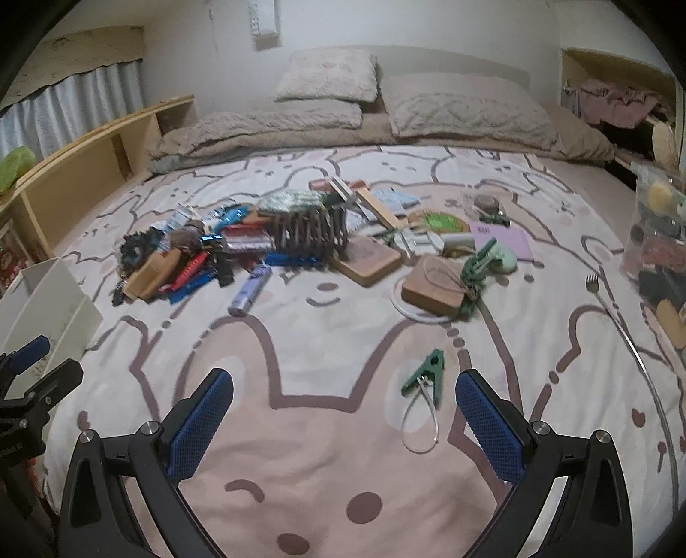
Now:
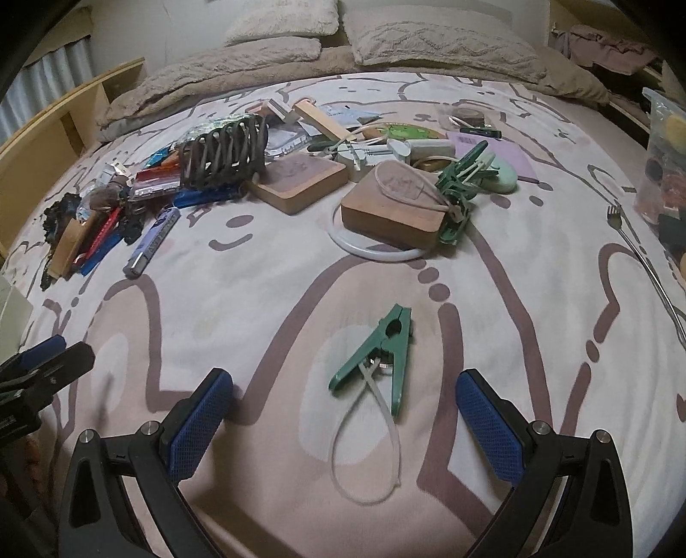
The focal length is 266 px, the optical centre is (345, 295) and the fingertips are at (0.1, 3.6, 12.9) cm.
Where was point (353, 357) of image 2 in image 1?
[413, 375]
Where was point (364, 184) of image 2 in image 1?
[416, 272]
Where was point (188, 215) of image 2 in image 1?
[280, 274]
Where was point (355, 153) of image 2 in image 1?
[406, 244]
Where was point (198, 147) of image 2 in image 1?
[290, 223]
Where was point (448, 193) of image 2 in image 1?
[467, 283]
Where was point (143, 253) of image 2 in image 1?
[247, 298]
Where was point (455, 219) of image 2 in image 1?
[470, 298]
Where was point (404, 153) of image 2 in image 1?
[440, 246]
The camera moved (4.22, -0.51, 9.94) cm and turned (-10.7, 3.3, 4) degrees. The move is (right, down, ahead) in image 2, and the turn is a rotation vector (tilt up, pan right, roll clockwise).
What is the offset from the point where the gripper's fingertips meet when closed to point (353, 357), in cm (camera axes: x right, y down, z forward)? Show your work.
Same point in image 1: (413, 375)
Lens distortion: too large to triangulate
Estimated depth ~ 11.3 cm
Right of the camera = (x - centre x) * depth / focal length = (353 - 345) * 11.3 / 266 = 0.3 cm
Down from the camera = (y - centre y) * depth / focal length = (357 - 295) * 11.3 / 266 = 2.6 cm
Offset = (right, down, depth) - fingertips = (0.3, 2.6, 11.3) - (0.1, 3.6, 12.9) = (0.2, -1.0, -1.6) cm
If I closed now, would that point be between the fingertips? maybe
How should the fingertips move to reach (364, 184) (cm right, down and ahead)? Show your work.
Same point in image 1: (416, 272)
Lens distortion: too large to triangulate
Estimated depth ~ 16.9 cm
Right of the camera ~ 1.3 cm
Down from the camera ~ -7.6 cm
Offset = (right, down, depth) - fingertips = (1.3, -7.6, 16.9) - (0.1, 3.6, 12.9) = (1.2, -11.2, 4.0) cm
If I closed now, would that point be between the fingertips? no
